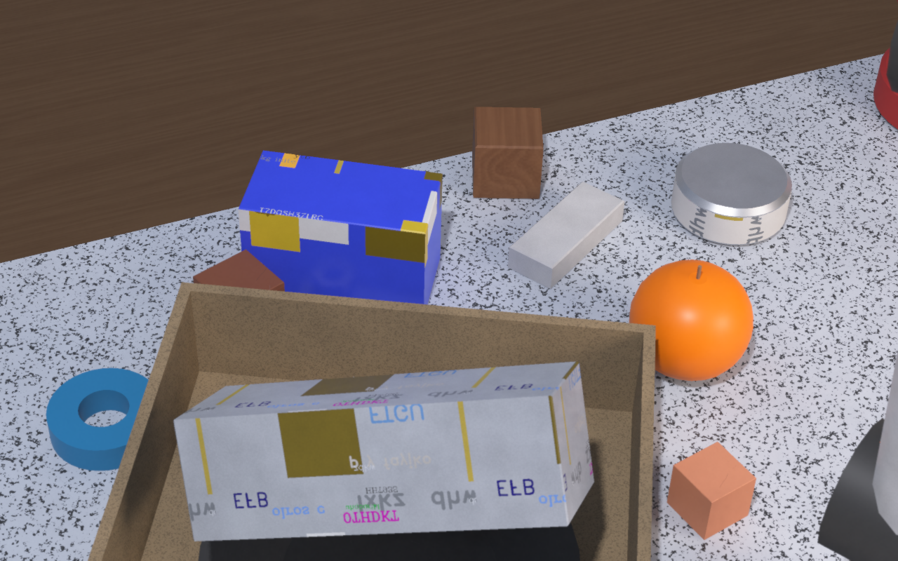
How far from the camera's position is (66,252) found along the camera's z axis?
46.52 inches

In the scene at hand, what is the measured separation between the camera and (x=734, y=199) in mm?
1189

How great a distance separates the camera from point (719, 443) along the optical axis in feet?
3.33

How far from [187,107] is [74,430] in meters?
1.63

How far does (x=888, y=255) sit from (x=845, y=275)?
42 mm

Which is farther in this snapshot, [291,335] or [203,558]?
[291,335]

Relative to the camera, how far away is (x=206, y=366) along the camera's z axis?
1089 millimetres

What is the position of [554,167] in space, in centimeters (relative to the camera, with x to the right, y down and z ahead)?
(8.1, -8.7, 126.8)

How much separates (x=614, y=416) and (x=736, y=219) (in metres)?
0.20

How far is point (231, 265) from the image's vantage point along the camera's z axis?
3.644 feet

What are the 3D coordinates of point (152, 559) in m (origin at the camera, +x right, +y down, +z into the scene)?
(-0.175, 0.165, 0.977)

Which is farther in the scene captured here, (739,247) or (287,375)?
(739,247)

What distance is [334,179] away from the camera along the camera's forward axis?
112.6 centimetres

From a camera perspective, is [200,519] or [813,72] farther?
[813,72]

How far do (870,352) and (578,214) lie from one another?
0.742 feet

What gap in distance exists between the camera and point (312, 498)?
0.88m

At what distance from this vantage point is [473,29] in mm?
2788

